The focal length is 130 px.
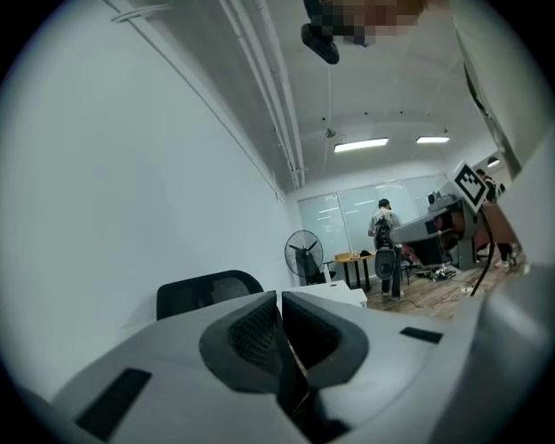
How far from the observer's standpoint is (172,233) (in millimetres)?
392

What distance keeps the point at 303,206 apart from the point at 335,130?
6.803 feet

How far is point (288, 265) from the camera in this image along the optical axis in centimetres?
203.0

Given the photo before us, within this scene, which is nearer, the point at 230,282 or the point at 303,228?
the point at 230,282

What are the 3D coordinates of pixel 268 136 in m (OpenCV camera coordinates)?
(-0.205, -1.880, 2.670)

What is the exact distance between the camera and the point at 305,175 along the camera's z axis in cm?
372.2

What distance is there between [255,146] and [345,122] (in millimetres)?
2378

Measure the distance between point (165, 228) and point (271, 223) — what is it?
137.0cm

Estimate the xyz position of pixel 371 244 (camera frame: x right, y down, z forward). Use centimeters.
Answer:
(238.7, 56.2, 299.9)

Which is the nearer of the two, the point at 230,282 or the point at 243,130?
the point at 230,282

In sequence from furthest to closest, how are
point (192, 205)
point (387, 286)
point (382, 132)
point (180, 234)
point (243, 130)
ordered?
1. point (382, 132)
2. point (387, 286)
3. point (243, 130)
4. point (192, 205)
5. point (180, 234)

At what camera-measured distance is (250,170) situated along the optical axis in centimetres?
132.8

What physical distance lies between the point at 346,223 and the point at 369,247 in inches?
33.99

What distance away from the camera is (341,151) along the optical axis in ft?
11.47

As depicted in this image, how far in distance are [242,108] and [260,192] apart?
119.4 cm

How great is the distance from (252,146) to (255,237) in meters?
1.17

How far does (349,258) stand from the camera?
8.004 feet

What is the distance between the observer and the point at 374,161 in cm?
323.8

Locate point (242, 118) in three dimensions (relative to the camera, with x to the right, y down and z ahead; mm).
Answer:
(-419, -1238, 1357)

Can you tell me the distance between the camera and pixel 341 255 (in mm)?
2643

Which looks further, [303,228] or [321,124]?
[303,228]

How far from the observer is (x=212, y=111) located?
0.75 metres

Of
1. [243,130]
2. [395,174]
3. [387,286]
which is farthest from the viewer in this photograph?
[395,174]
